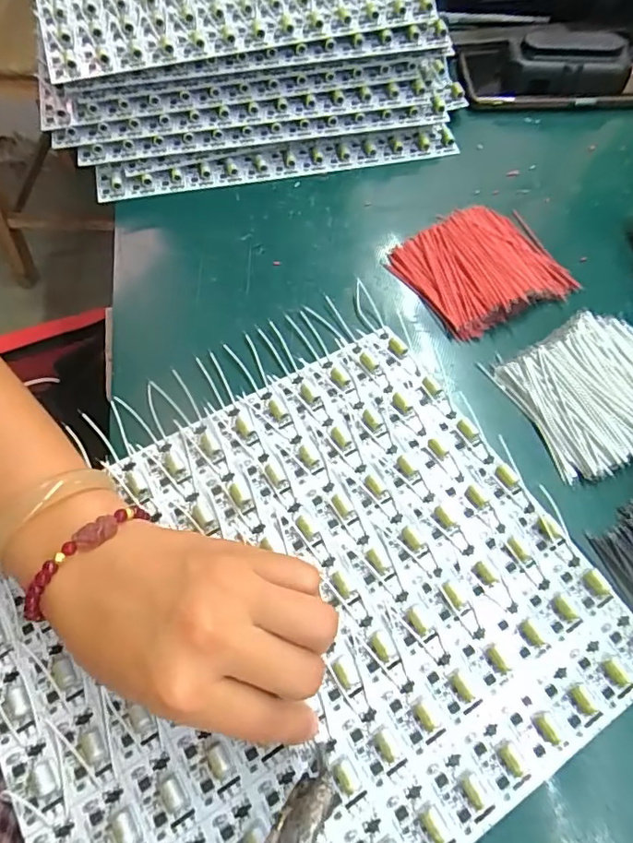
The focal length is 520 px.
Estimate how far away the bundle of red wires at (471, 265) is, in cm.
36.3
